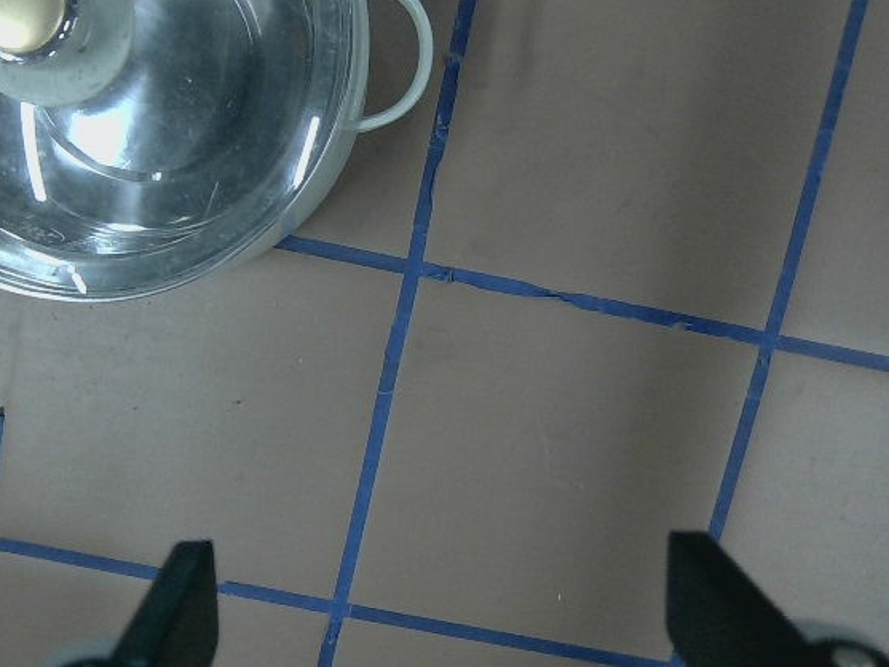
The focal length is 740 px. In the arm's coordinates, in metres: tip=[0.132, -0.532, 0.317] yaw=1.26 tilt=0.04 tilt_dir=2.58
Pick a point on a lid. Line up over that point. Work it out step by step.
Lid: pixel (71, 72)
Spot straight below the gripper: (396, 337)
Error right in the picture ≈ -0.128 m
Error up in the picture ≈ 0.132 m
Picture right, in the arm's axes = (cos(yaw), sin(yaw)) = (cos(1.26), sin(1.26)) = (0.306, 0.952)
Picture up, in the arm's axes = (-sin(yaw), cos(yaw)) = (-0.952, 0.306)
Move = error right × picture right + error up × picture up = -0.128 × (0.306, 0.952) + 0.132 × (-0.952, 0.306) = (-0.165, -0.081) m
Goal = tip + move = (0.132, -0.532) + (-0.165, -0.081) = (-0.033, -0.613) m
Length of the move = √((-0.165)² + (-0.081)²) = 0.184 m
Lined up before moving (within 0.02 m)? 0.184 ≥ 0.02, so no
